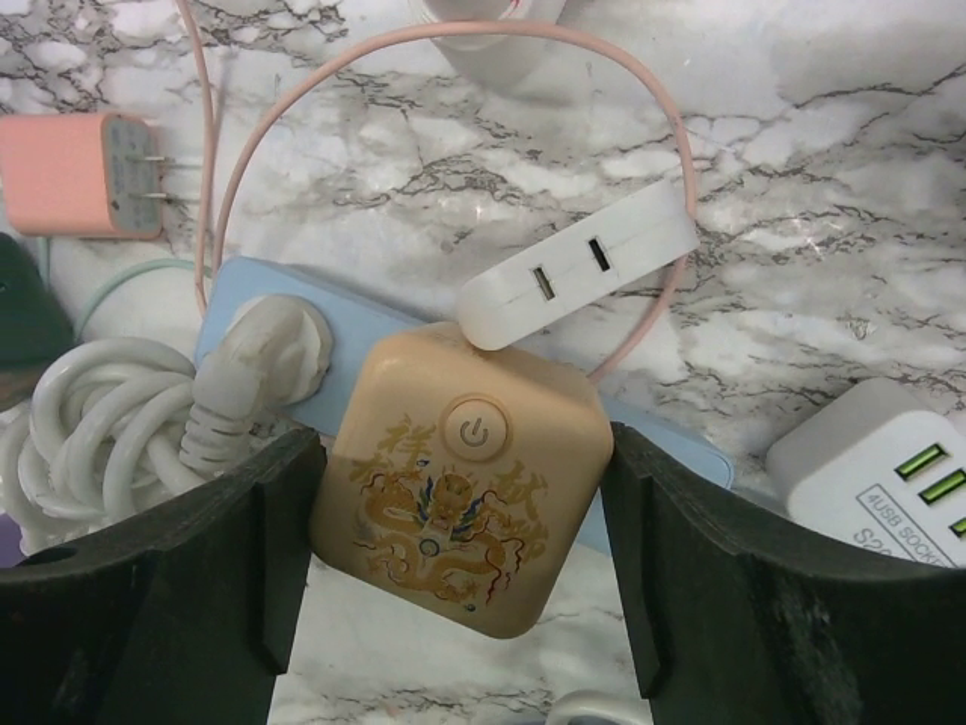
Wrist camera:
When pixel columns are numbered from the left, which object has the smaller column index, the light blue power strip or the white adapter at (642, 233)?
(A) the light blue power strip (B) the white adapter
(A)
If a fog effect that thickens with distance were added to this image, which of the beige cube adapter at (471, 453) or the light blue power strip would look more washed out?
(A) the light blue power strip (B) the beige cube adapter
(A)
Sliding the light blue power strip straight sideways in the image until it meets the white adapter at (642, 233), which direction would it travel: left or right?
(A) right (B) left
(A)
